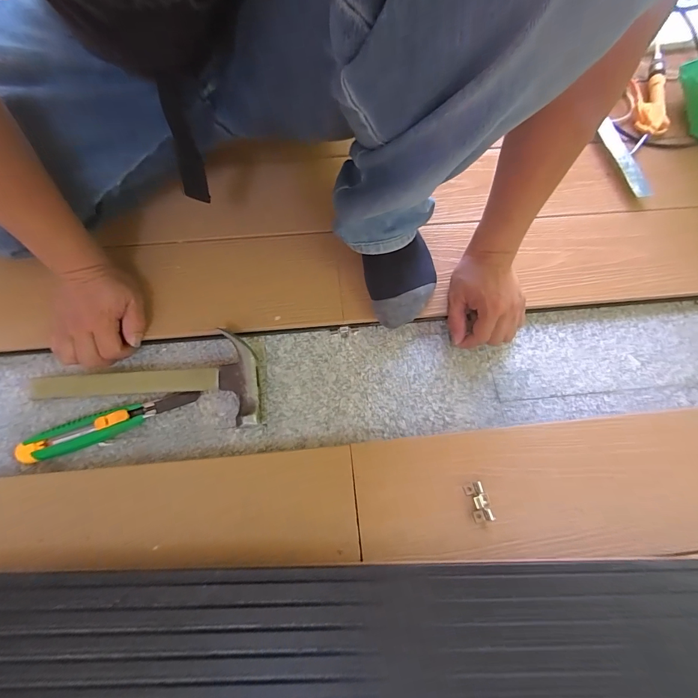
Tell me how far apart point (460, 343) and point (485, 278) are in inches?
3.41

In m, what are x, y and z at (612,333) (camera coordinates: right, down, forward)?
(0.377, -0.023, 0.495)

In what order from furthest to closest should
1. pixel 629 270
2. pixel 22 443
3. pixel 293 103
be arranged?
pixel 629 270
pixel 22 443
pixel 293 103

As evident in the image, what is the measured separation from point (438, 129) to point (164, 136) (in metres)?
0.334

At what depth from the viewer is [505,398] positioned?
1.481ft

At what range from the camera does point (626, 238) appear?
52.7cm

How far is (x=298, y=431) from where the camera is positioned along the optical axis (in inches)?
17.13

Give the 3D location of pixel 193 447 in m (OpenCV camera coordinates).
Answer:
(-0.190, 0.120, 0.422)

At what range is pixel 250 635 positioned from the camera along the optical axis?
320 millimetres

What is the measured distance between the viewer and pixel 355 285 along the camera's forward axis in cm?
48.6

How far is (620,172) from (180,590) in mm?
835

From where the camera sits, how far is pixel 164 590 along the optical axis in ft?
1.084

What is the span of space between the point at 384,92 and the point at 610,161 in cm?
61.0

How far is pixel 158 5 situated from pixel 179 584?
0.449 m

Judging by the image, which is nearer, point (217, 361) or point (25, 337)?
point (217, 361)

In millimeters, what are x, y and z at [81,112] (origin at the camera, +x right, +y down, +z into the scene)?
(-280, -247, 363)

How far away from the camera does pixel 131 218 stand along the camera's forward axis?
53.2cm

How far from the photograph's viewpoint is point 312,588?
344 mm

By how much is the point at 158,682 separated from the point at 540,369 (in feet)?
1.742

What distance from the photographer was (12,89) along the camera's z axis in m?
0.333

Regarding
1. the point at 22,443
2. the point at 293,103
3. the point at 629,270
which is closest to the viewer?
the point at 293,103

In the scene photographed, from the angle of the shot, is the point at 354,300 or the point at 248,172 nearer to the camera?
the point at 354,300
